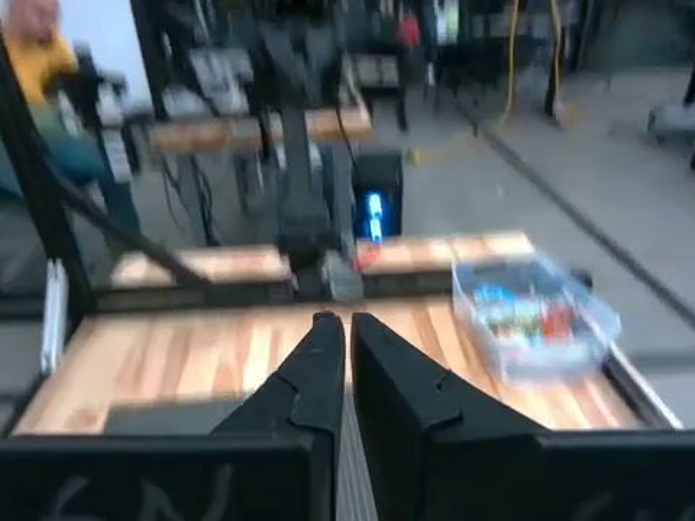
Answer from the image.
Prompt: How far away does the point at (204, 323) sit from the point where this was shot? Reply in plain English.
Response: The camera sees the point at (204, 323) at a depth of 0.710 metres.

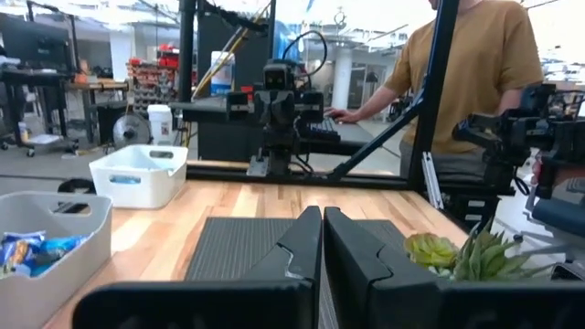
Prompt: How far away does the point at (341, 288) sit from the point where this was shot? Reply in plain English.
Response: The camera sees the point at (341, 288) at a depth of 0.079 metres.

